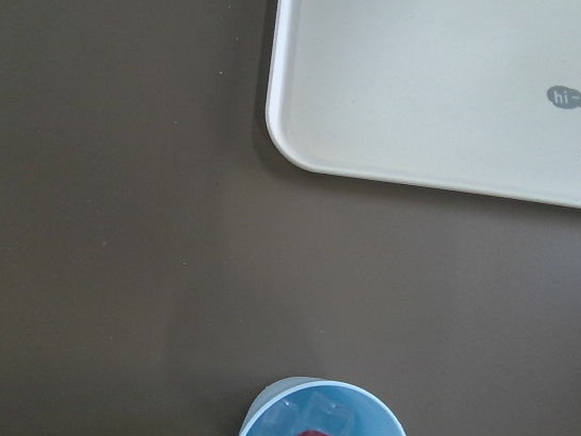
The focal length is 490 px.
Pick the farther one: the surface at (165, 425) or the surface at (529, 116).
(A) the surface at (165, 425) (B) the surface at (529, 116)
B

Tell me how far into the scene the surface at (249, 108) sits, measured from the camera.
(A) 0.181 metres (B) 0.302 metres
B

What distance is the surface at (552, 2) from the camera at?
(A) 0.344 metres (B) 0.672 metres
A

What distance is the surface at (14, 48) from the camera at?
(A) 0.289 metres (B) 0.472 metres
A

